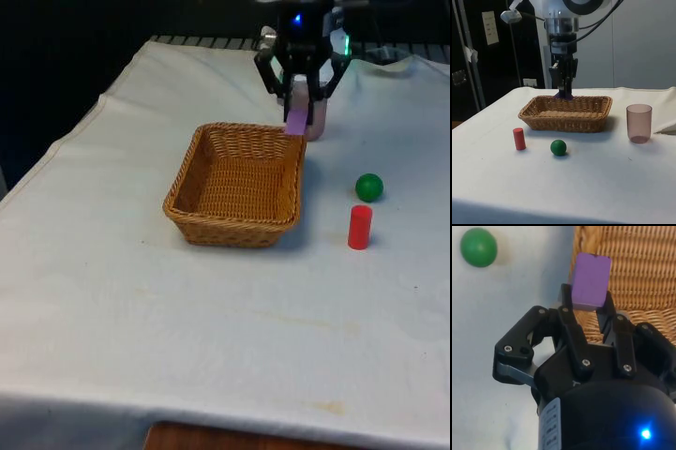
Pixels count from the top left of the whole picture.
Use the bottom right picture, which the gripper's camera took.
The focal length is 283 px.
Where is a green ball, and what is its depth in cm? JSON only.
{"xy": [478, 247], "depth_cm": 32.5}
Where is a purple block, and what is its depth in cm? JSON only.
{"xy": [590, 281], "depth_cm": 21.1}
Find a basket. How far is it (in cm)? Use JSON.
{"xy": [645, 267], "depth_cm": 35.8}
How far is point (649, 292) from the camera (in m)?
0.379
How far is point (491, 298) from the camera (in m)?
0.409
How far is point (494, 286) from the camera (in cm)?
39.7
